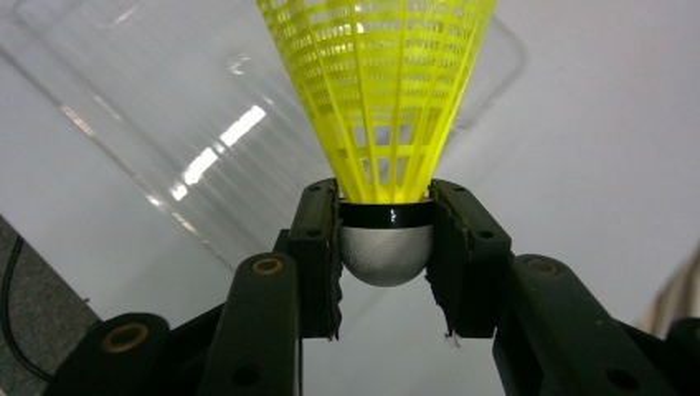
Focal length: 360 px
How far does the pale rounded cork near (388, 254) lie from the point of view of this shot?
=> The camera is 8.5 centimeters from the pale rounded cork near (388, 254).
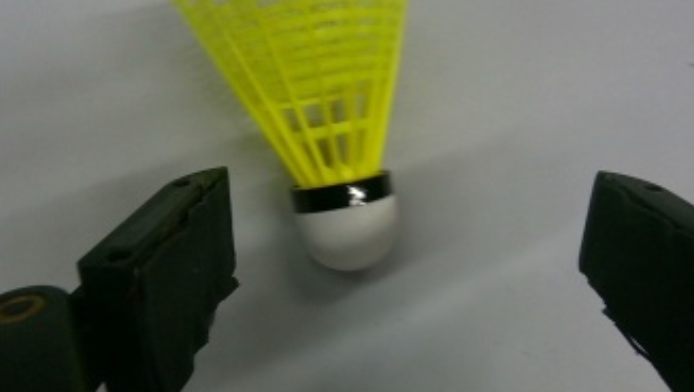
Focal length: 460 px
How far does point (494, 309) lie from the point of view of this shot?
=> The camera is 13.7 centimeters from point (494, 309).
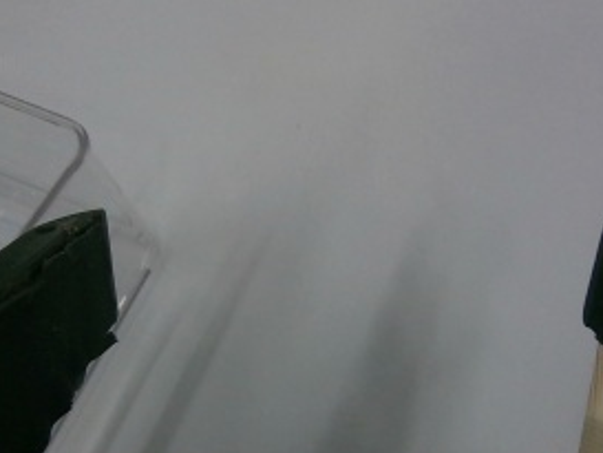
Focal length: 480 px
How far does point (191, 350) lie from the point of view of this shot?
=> The camera is 18.8 centimeters from point (191, 350).
